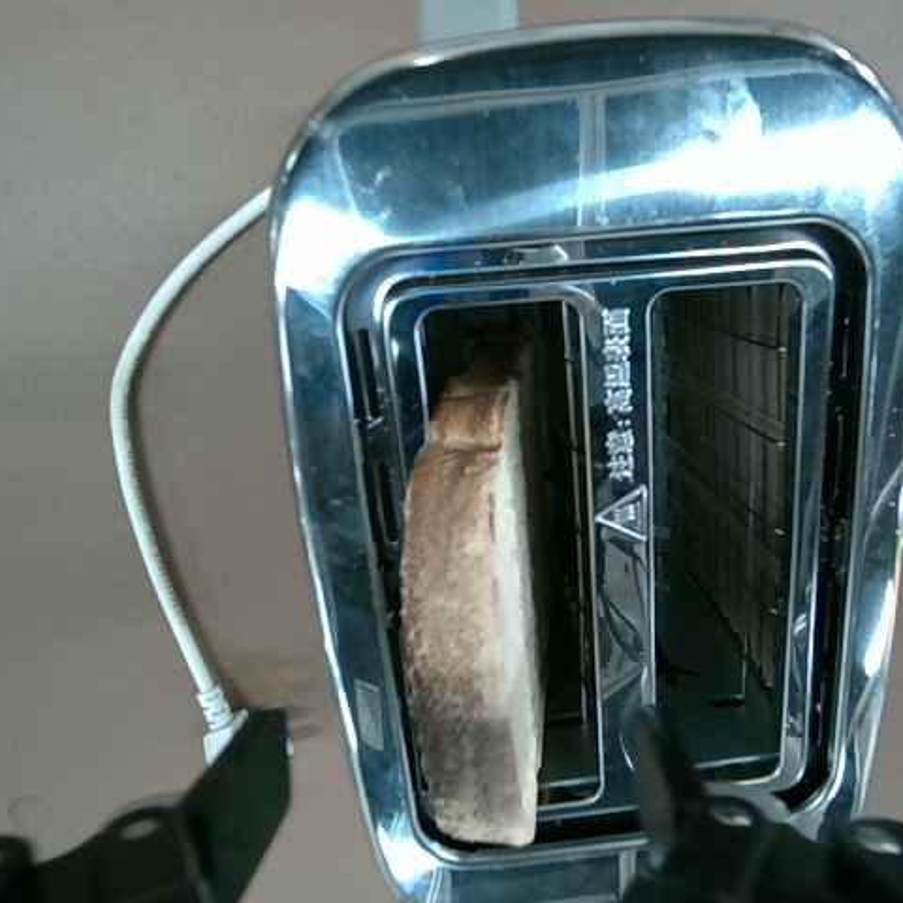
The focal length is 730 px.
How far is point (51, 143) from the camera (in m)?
0.307
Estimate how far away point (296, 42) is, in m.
0.303
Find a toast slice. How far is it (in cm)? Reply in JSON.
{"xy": [475, 619], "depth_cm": 13.9}
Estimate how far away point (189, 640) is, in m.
0.376
